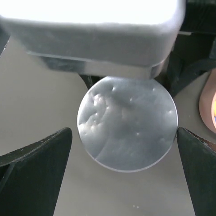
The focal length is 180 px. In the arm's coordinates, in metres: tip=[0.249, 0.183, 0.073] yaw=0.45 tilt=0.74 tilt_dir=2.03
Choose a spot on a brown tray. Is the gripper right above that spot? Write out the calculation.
Brown tray: at (207, 103)
Spot straight below the gripper: (123, 133)
Gap right in the picture ≈ 0.083 m
Gap up in the picture ≈ 0.023 m
Picture right, in the arm's axes = (cos(yaw), sin(yaw)) = (cos(0.45), sin(0.45)) = (0.900, 0.435)
Picture up, in the arm's axes = (-sin(yaw), cos(yaw)) = (-0.435, 0.900)
Move = gap right × picture right + gap up × picture up = 0.083 × (0.900, 0.435) + 0.023 × (-0.435, 0.900) = (0.065, 0.057) m
New position = tip + move = (0.249, 0.183) + (0.065, 0.057) = (0.314, 0.240) m
Distance to move = √(0.065² + 0.057²) = 0.086 m
Lined up (within 0.02 m)? 0.086 ≥ 0.02, so no
